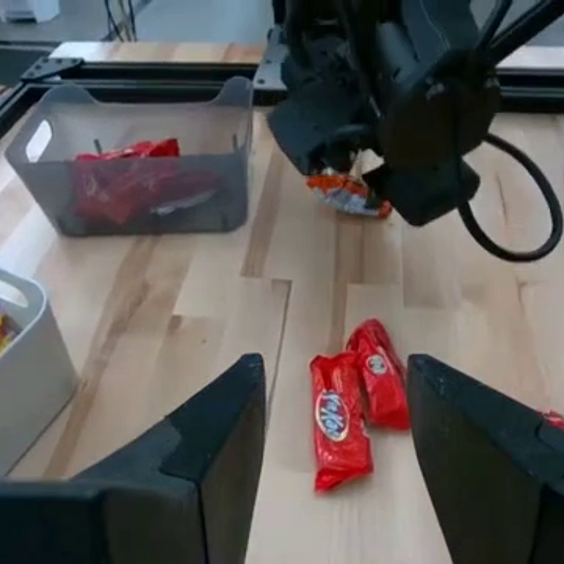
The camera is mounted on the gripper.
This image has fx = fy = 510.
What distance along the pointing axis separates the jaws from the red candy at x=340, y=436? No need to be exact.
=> About 16 centimetres
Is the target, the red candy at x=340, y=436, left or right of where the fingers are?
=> Right
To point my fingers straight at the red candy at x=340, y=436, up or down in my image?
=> Down
